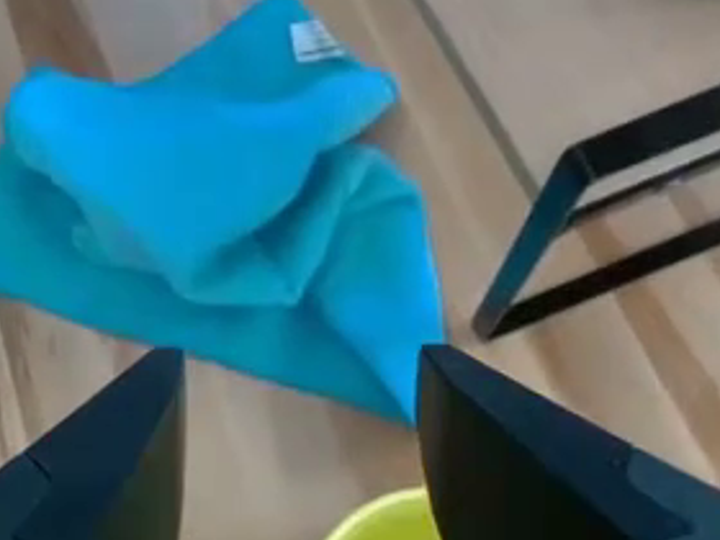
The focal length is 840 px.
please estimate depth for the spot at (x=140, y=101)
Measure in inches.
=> Depth: 15.0 inches.
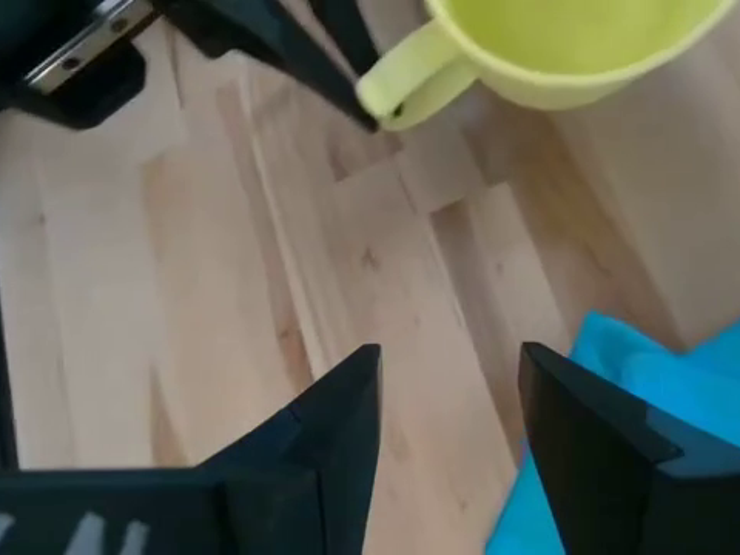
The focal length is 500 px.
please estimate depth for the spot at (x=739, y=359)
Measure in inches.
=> Depth: 7.5 inches.
